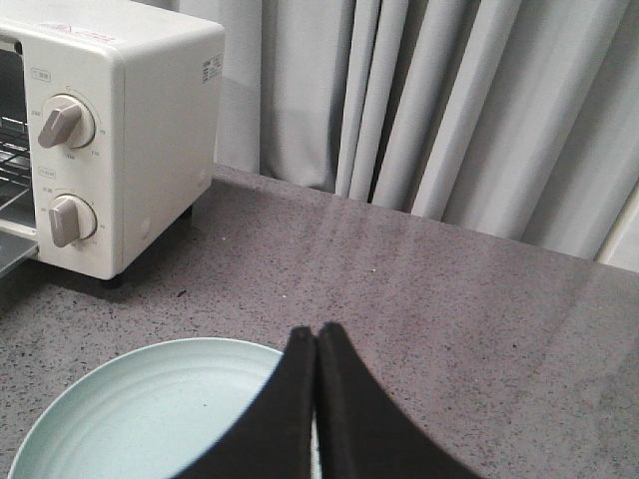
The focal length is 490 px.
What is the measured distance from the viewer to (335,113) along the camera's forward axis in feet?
2.17

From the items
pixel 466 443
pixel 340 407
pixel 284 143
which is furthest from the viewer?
pixel 284 143

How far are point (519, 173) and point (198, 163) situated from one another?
41.7cm

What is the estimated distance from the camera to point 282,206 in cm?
62.0

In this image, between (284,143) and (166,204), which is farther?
(284,143)

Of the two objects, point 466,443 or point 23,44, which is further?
point 466,443

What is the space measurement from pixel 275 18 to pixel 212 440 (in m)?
0.52

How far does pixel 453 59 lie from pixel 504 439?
0.44 meters

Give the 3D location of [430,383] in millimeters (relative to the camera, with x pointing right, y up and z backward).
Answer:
(88, -127, -402)

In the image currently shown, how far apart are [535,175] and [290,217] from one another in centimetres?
33.1

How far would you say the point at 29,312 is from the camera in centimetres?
37.8

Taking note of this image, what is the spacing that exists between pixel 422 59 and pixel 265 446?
0.60 meters

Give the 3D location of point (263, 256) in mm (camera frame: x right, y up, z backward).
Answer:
(-63, -29, -511)

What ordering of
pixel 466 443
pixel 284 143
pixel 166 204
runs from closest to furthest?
pixel 466 443 < pixel 166 204 < pixel 284 143

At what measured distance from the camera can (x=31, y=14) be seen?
34.4cm

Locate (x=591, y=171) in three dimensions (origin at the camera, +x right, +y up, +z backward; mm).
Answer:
(350, 76, -644)

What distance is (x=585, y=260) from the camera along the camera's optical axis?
666mm

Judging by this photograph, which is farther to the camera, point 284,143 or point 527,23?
point 284,143

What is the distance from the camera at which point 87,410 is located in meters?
0.30

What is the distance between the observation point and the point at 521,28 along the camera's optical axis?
59.8 centimetres

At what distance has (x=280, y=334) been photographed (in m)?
0.41

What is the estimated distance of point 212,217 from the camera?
56.0 centimetres

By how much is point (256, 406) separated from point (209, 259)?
1.373 feet
